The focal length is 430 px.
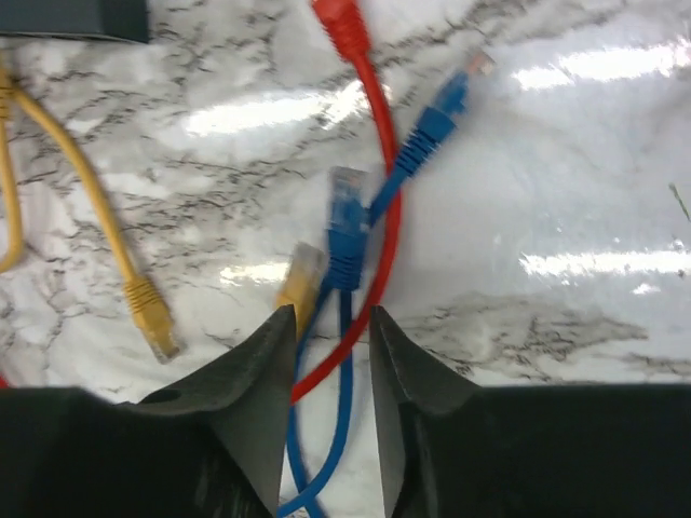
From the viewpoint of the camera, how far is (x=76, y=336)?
9.08 inches

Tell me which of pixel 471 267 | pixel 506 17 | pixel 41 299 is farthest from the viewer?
pixel 41 299

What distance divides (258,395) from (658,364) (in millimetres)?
150

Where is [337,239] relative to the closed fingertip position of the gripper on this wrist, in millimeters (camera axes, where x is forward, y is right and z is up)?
(2, 2, 28)

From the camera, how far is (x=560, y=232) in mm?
148

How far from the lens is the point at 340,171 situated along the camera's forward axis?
0.162 metres

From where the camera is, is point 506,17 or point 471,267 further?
point 471,267

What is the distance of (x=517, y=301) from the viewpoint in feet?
0.524

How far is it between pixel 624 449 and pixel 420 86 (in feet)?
0.448

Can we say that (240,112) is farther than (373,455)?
No

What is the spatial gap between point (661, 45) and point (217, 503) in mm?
163

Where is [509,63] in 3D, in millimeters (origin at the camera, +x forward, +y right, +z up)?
(136, 52, 64)

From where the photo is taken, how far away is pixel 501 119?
0.466 ft

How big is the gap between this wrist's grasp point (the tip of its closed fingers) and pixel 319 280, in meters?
0.030

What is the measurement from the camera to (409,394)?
74 mm

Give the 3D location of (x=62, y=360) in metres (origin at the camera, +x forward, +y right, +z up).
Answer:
(0.241, -0.164, -0.057)

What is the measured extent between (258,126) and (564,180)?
114 mm

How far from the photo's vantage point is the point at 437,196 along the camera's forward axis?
0.510 ft

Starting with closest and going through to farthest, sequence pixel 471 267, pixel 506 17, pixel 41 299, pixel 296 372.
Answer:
pixel 506 17, pixel 471 267, pixel 296 372, pixel 41 299

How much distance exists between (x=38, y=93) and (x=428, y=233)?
183 mm

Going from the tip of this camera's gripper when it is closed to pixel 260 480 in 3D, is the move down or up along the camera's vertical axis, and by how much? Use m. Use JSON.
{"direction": "down", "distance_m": 0.022}

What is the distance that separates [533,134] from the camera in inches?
5.54

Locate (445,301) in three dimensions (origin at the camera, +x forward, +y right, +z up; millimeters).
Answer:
(167, 38, -16)

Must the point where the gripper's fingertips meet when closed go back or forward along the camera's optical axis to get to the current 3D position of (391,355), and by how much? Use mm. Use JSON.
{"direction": "back", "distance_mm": 52}

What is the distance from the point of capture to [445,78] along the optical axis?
0.468 feet

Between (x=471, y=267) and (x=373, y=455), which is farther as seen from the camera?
(x=373, y=455)

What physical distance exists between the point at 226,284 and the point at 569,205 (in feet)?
0.470
